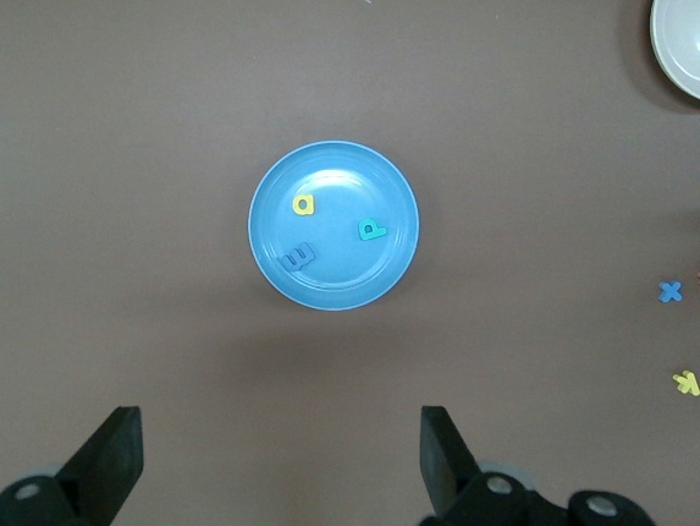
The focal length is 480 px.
- the blue plate at <335, 226> separation from fingertips: 0.41 m.
